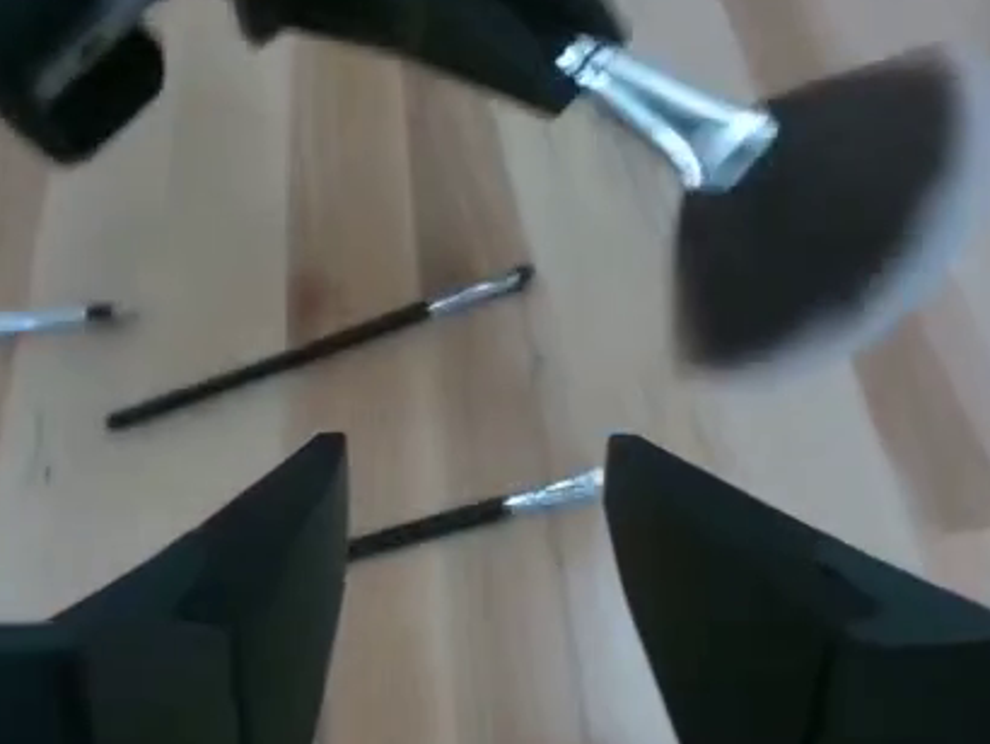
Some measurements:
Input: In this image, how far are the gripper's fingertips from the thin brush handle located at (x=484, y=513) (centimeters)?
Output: 11.3 centimeters
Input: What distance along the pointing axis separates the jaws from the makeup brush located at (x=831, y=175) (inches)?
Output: 1.5 inches
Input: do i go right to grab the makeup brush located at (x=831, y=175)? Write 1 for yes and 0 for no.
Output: 1
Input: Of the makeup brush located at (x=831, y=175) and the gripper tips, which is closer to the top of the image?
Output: the makeup brush located at (x=831, y=175)
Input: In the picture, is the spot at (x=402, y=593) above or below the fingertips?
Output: below
